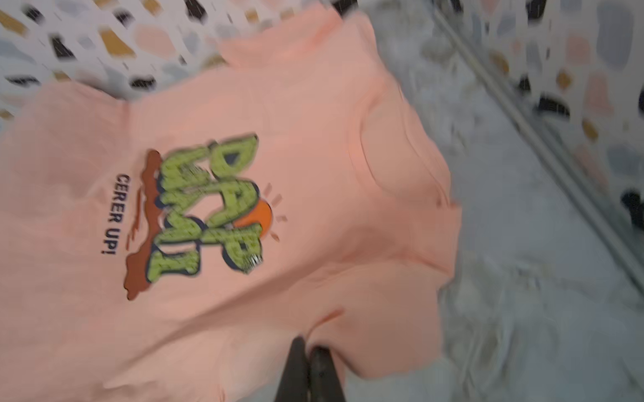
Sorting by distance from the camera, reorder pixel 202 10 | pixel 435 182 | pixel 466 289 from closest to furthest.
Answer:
pixel 466 289 → pixel 435 182 → pixel 202 10

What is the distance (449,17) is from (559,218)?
1.292 feet

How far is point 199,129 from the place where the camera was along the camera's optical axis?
430mm

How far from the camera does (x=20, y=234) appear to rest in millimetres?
353

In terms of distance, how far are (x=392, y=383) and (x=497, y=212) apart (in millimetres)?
187

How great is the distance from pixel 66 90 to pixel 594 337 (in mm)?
747

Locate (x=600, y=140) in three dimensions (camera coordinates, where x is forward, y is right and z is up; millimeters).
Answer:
(316, 299, 62)

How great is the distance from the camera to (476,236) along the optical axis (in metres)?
0.293

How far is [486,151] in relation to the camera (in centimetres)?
33.0

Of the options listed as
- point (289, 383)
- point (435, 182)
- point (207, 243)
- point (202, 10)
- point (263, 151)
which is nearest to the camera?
point (289, 383)

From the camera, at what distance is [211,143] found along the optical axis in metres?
0.413

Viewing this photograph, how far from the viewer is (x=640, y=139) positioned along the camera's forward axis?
0.923 feet

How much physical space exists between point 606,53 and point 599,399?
29.2cm

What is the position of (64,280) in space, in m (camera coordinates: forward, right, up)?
(0.342, -0.326, -0.093)

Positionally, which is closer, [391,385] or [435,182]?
[391,385]

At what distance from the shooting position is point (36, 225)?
1.188 feet

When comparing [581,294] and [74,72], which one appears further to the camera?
[74,72]

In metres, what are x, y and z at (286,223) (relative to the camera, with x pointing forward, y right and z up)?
(0.335, -0.044, -0.025)

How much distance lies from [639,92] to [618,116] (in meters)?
0.027

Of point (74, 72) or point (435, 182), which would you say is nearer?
point (435, 182)

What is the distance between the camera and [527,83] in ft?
1.271

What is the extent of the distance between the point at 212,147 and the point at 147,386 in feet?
0.918

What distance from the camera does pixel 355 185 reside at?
337 millimetres
